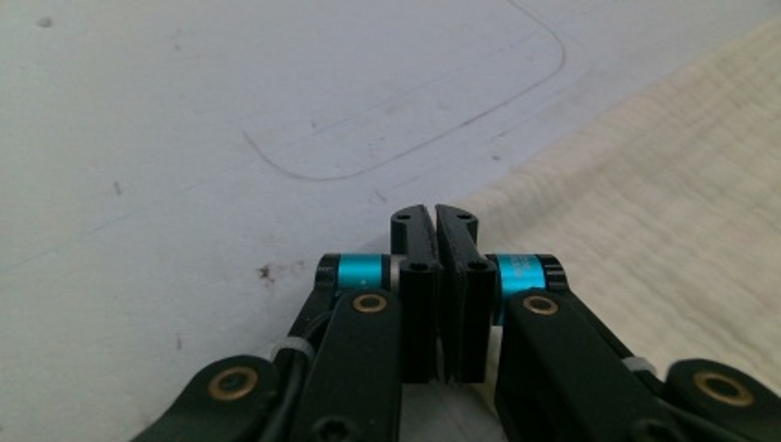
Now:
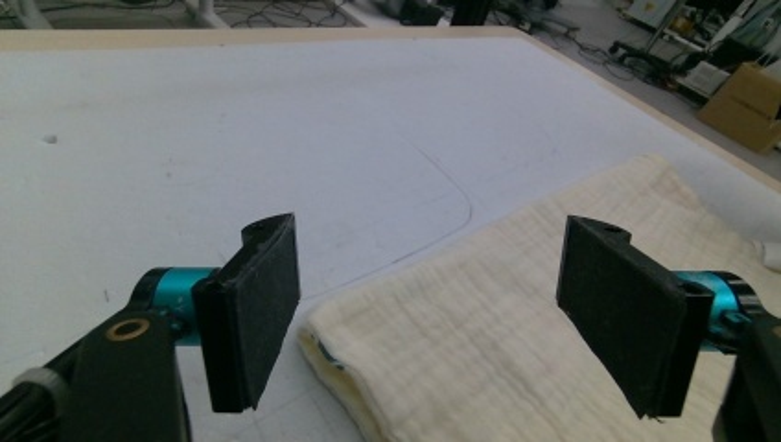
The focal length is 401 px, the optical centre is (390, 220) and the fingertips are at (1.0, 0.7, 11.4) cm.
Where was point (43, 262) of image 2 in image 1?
[48, 156]
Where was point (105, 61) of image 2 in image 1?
out of view
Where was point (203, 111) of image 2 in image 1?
out of view
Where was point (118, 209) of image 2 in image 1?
[124, 91]
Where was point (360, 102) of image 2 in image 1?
out of view
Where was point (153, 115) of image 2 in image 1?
out of view
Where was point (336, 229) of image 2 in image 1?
[384, 91]
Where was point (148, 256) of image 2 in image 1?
[161, 141]
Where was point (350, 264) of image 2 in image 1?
[406, 131]
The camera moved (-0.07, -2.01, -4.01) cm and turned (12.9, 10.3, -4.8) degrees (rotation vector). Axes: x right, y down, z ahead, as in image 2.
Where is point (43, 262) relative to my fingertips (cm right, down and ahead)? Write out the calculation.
In image 1: (48, 156)
Lens distortion: small
With the camera's turn undone = (48, 156) rotated by (-12.9, -10.3, 4.8) degrees = (-86, 207)
Disparity in x = -86 - 43 = -129 px
Pixels from centre = -86 - 390 = -476 px
Depth = (focal length * move right - pixels from centre * move ahead) / disparity = (401 * (-0.07) - (-476) * (-4.01)) / (-129) = (-28.07 - 1908.76) / (-129) = -1936.83 / (-129) = 15.0 cm
Right of the camera ~ -13.2 cm
Down from the camera ~ 1.6 cm
From the fingertips = (right, down, depth) - fingertips = (-13.2, 1.6, 15.0) - (1.0, 0.7, 11.4) = (-14.2, 0.9, 3.6) cm
If I closed now, would that point be between the fingertips? no
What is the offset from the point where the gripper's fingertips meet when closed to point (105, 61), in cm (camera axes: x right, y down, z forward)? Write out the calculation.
In image 1: out of view, so can't triangulate
Depth by eye ~ 25.1 cm
Right of the camera ~ -18.1 cm
Down from the camera ~ -10.1 cm
From the fingertips = (right, down, depth) - fingertips = (-18.1, -10.1, 25.1) - (1.0, 0.7, 11.4) = (-19.1, -10.8, 13.7) cm
If I closed now, would that point be between the fingertips? no
